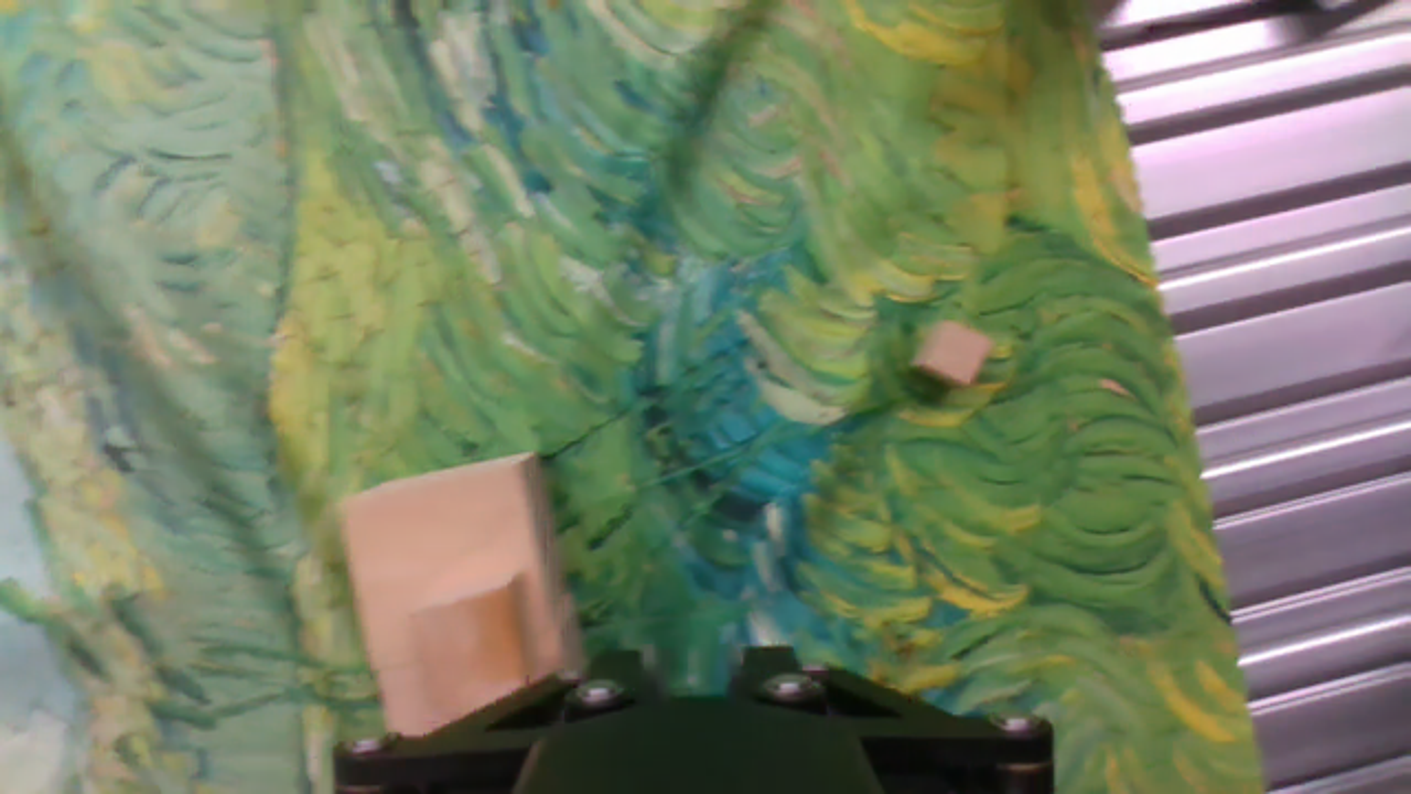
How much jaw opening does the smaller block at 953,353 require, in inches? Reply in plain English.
The real-world width of the smaller block at 953,353 is close to 0.9 inches.

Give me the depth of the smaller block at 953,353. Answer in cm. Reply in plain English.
The camera sees the smaller block at 953,353 at a depth of 39.0 centimetres.

